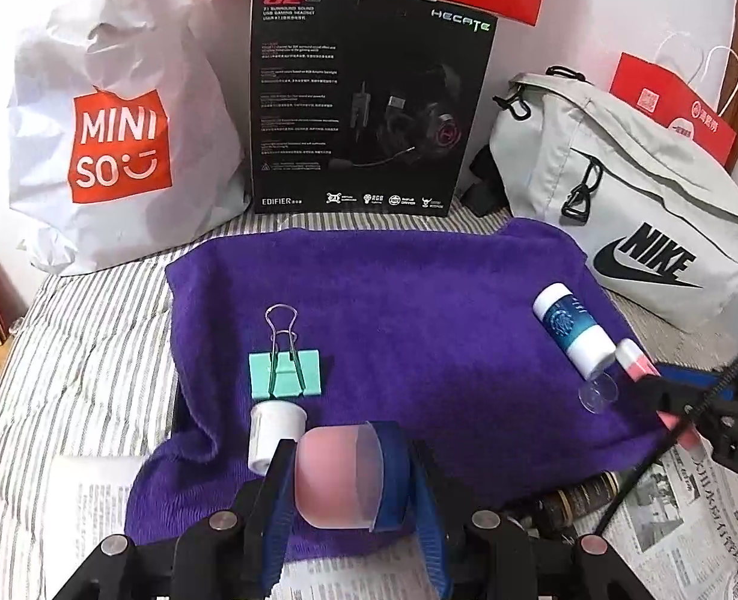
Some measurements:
The distance from the camera to the blue-and-white bottle at [571, 330] is 25 centimetres.
The teal binder clip at [285, 372] lies at roughly 21 centimetres from the camera.
Straight-line distance, the black headset box at [371, 107] to the purple towel at [418, 312]: 19 centimetres.
In this image, the depth of the surface at [433, 242] is roughly 30 centimetres.
Going straight from the blue-and-white bottle at [571, 330] to the teal binder clip at [285, 372] covers 21 centimetres.
Going straight from the Miniso bag at [117, 137] to the grey Nike bag at [628, 227] covers 44 centimetres.
